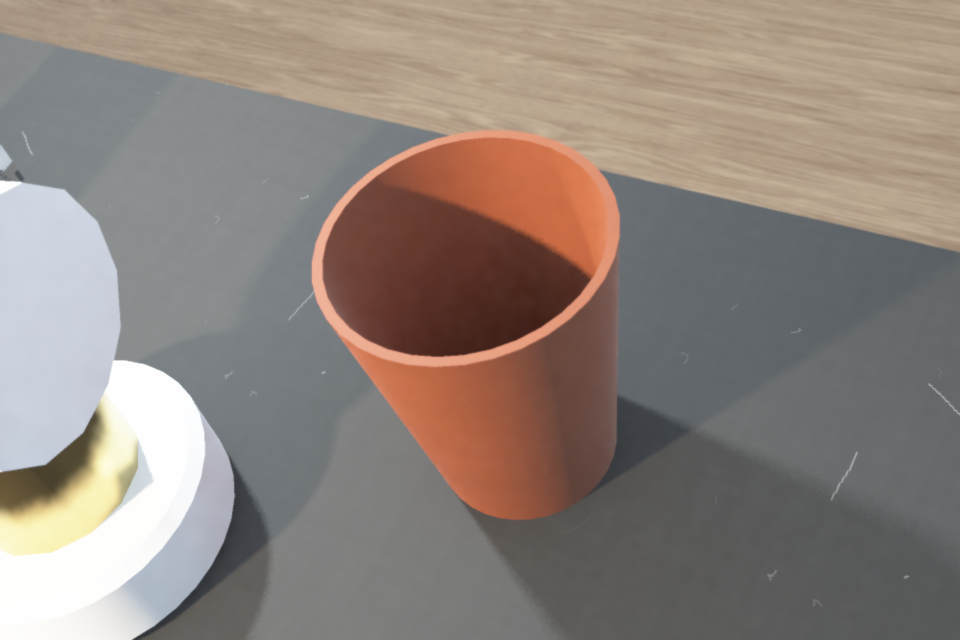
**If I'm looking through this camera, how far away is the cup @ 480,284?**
In camera coordinates, the cup @ 480,284 has a depth of 15.5 inches.

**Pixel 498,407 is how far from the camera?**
Seen from the camera, pixel 498,407 lies at a depth of 12.7 inches.

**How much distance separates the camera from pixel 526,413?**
Along the camera's viewing axis, pixel 526,413 is 13.0 inches out.

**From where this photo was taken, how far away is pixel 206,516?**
The distance between the lens and pixel 206,516 is 15.4 inches.

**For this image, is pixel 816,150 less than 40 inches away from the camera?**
No

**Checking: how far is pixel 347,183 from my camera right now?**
The estimated depth of pixel 347,183 from the camera is 19.9 inches.

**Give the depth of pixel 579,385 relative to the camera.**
The photo places pixel 579,385 at a depth of 13.1 inches.

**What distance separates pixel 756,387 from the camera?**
Relative to the camera, pixel 756,387 sits at a depth of 15.8 inches.

